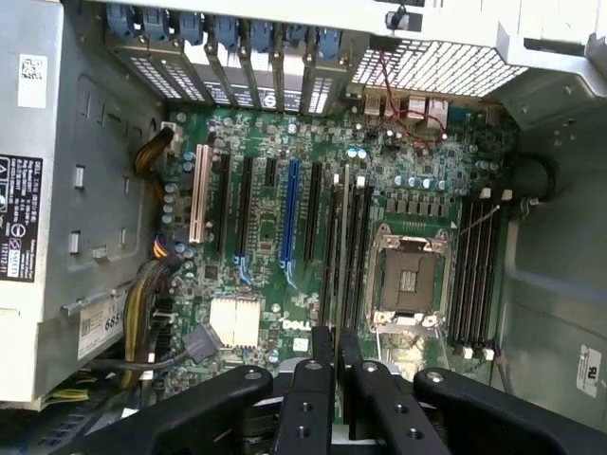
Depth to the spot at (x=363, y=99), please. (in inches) 13.0 in.
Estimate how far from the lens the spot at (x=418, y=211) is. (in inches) Roughly 13.6 in.
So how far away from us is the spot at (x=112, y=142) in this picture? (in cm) The spot at (x=112, y=142) sits about 25.3 cm away.
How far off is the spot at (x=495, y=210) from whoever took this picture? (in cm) Somewhere near 34.6 cm.
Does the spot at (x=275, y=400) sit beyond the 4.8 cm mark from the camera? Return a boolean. true
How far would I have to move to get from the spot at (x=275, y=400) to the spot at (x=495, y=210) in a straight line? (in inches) Estimated: 12.5 in.
